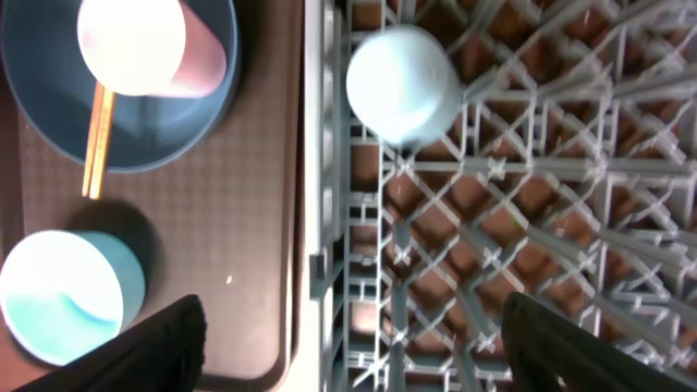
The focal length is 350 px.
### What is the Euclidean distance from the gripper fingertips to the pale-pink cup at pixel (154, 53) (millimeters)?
222 millimeters.

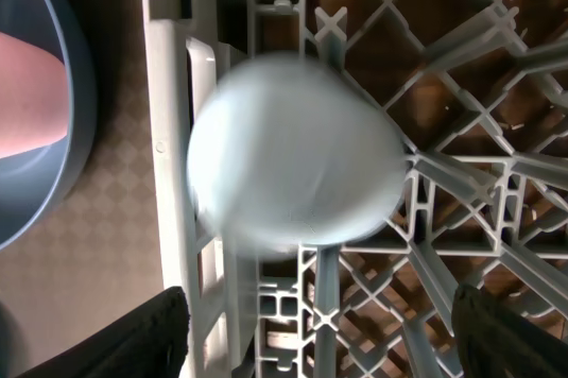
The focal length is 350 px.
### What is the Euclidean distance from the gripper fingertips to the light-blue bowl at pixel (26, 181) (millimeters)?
226 millimeters.

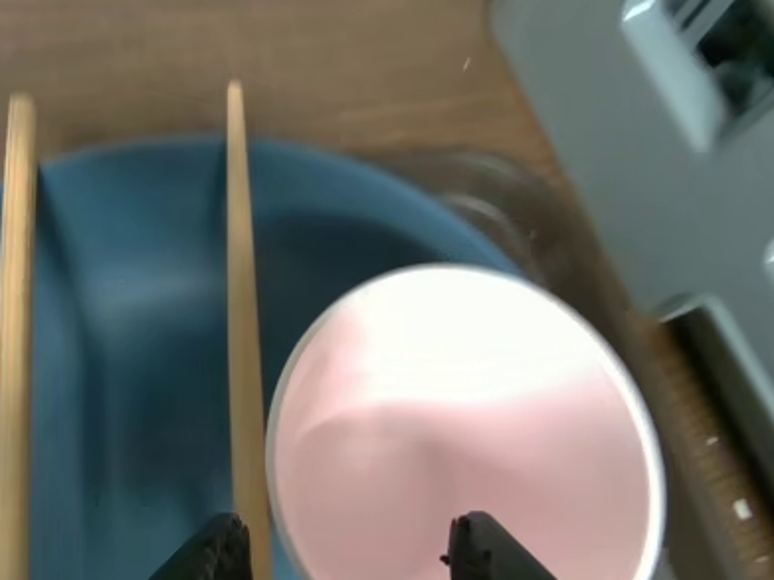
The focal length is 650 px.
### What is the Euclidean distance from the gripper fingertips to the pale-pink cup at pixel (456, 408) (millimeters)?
53 millimeters.

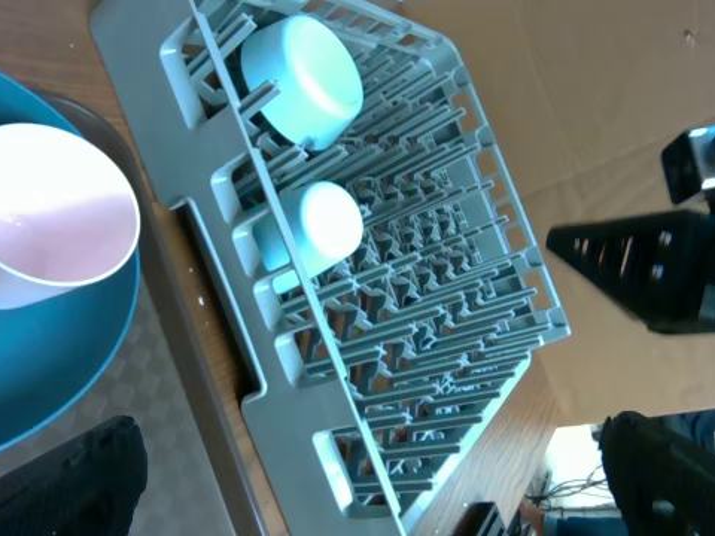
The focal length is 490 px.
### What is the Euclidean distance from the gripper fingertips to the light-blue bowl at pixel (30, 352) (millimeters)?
240 millimeters.

